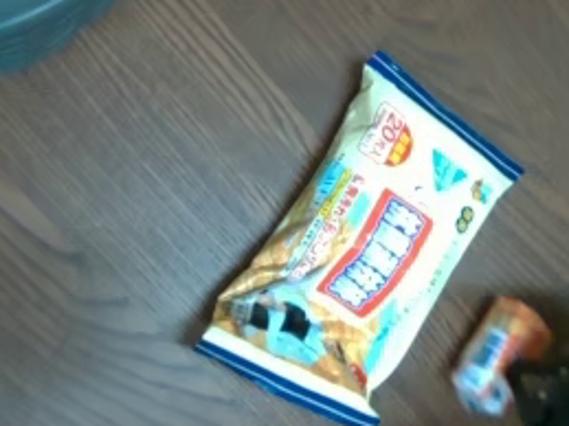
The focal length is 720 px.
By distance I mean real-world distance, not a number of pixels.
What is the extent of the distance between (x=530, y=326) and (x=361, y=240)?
0.497ft

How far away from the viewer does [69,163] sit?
0.44 metres

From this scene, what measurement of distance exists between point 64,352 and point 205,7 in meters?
0.23

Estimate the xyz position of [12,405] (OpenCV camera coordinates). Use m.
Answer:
(-0.157, 0.112, 0.420)

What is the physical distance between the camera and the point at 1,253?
0.42 m

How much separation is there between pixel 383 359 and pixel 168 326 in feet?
0.47

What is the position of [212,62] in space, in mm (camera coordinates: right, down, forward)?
(-44, -93, 463)

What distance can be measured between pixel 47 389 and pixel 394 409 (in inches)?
8.94

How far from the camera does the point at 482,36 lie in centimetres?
52.0

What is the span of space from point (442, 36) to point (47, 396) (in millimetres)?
354

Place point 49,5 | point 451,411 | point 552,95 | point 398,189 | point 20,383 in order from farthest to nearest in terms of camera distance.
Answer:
1. point 552,95
2. point 451,411
3. point 398,189
4. point 20,383
5. point 49,5

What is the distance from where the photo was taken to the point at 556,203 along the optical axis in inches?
21.00

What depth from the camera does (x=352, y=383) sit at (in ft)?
1.48

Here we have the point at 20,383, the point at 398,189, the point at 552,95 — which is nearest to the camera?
the point at 20,383

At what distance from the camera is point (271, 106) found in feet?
1.55

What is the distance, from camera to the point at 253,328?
43.4cm

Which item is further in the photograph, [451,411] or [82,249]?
[451,411]

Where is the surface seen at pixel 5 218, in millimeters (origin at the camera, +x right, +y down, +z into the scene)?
(-158, 4, 425)

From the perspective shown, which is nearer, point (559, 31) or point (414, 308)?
point (414, 308)

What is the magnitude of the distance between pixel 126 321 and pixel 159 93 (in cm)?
14.1

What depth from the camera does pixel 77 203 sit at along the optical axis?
43.6cm

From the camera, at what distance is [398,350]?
1.542 feet

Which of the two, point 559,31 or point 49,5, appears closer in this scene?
point 49,5
